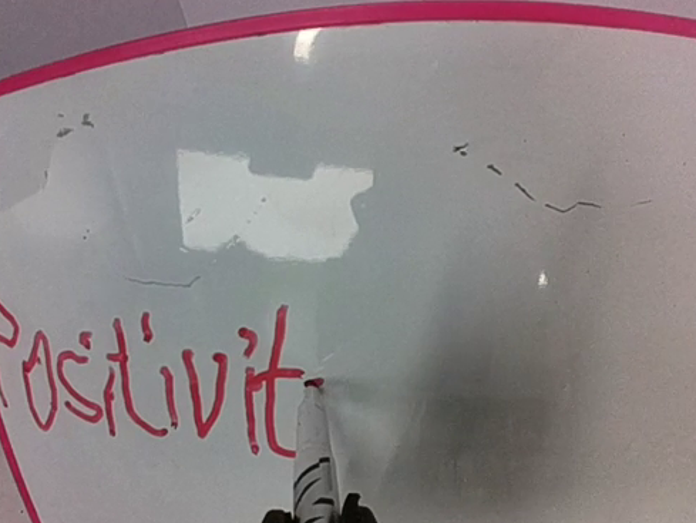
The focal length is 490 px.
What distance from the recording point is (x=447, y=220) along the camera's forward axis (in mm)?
129

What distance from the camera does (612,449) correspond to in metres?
0.14

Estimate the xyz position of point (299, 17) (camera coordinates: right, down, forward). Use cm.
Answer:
(-1.2, -6.6, 12.2)

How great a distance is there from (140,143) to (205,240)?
0.119 ft

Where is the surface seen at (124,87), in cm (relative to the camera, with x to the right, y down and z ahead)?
(-6.7, -5.4, 13.2)

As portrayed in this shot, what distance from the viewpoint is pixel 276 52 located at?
0.12 metres

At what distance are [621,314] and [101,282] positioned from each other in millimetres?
161

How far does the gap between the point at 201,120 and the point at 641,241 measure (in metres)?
0.13

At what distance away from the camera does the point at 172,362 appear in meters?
0.15

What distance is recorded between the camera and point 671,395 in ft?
0.43

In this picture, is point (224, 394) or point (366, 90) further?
point (224, 394)

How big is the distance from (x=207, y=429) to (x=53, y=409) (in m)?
0.07

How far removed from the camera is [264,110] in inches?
5.09

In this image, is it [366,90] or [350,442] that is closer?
[366,90]

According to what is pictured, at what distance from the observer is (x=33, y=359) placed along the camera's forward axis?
157 millimetres

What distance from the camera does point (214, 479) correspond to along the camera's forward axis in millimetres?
156
